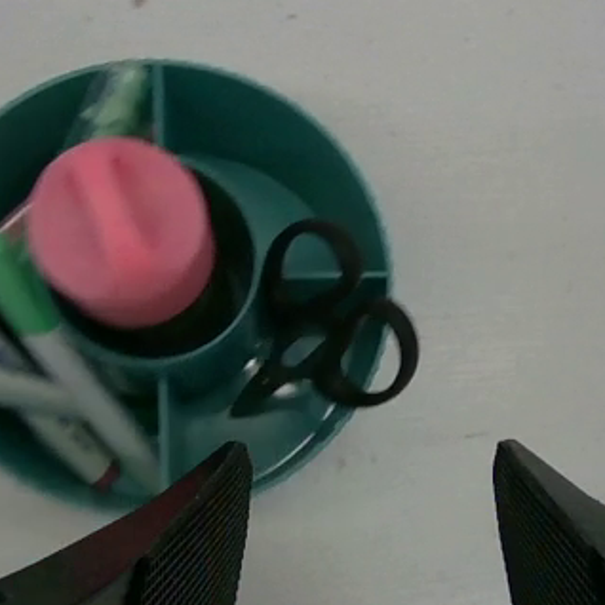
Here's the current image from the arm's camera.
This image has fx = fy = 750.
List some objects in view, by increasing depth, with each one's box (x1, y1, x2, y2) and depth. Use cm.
1. pink marker: [27, 137, 230, 352]; 18.6 cm
2. black scissors: [230, 219, 419, 417]; 24.5 cm

